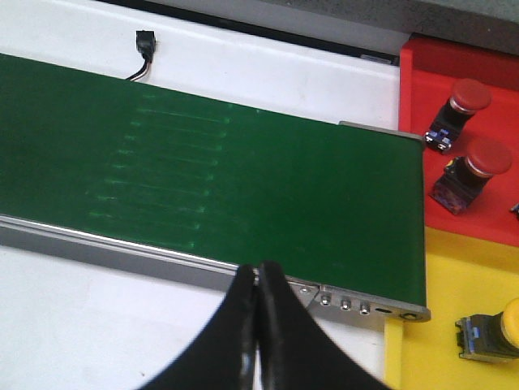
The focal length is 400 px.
The distance from the camera to the red button seen at <471, 93> is 380 mm.
The breadth of the red button seen at <471, 93> is about 36 mm.
The camera is separated from the yellow button seen at <511, 313> by 276 mm.
